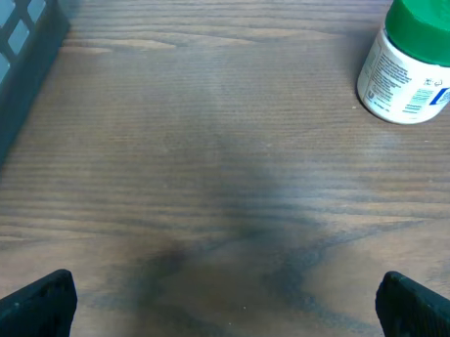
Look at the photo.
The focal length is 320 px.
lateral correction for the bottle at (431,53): right: 12.5 cm
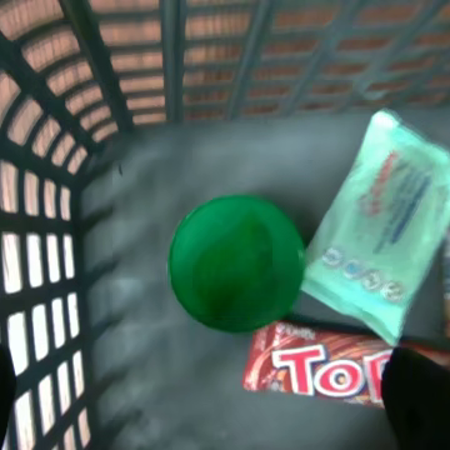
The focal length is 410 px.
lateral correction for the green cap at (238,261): right: 2.1 cm
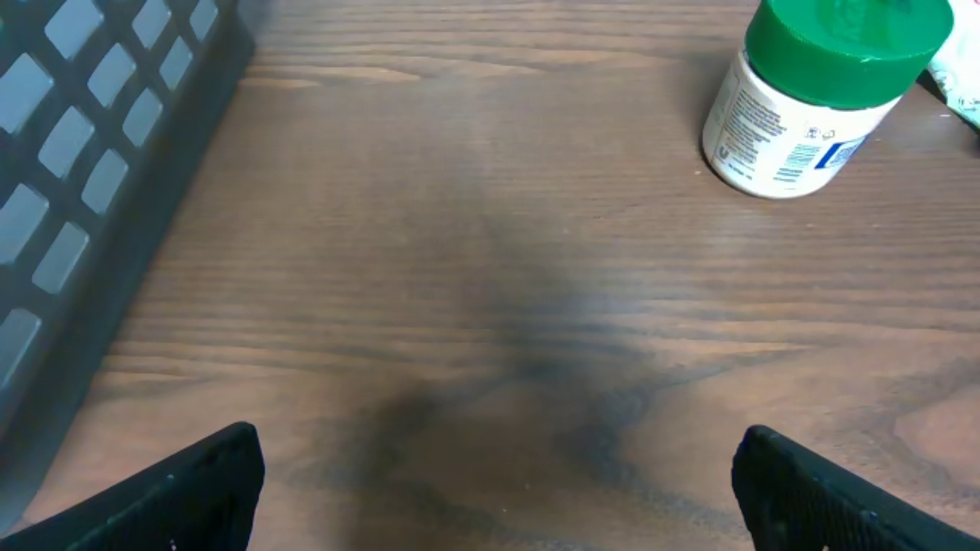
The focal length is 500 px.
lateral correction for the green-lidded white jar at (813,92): right: 12.4 cm
